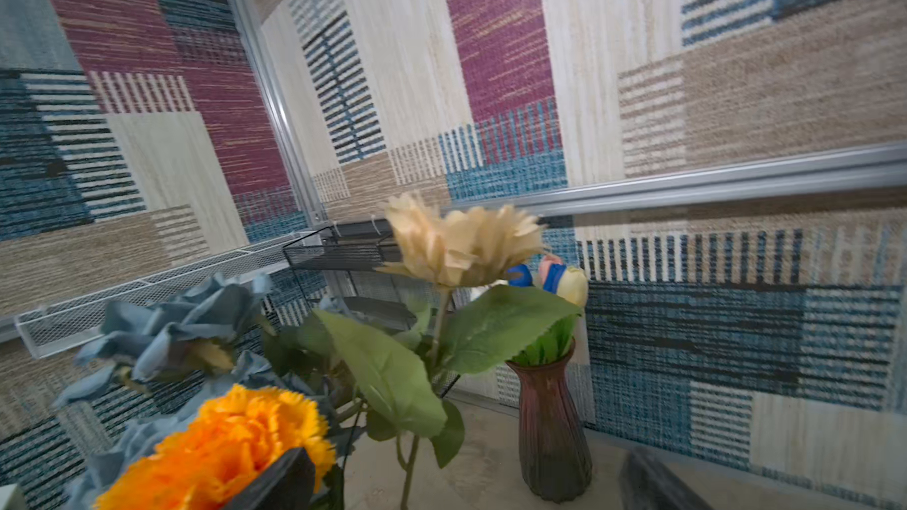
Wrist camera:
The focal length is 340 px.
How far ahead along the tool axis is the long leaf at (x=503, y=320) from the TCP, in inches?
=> About 4.1 inches.
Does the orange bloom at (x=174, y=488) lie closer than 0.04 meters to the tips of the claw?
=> No.
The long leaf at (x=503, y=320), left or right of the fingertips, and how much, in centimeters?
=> Right: 2.1 centimeters.
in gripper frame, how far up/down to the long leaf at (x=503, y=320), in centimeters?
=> Down: 2.1 centimeters.
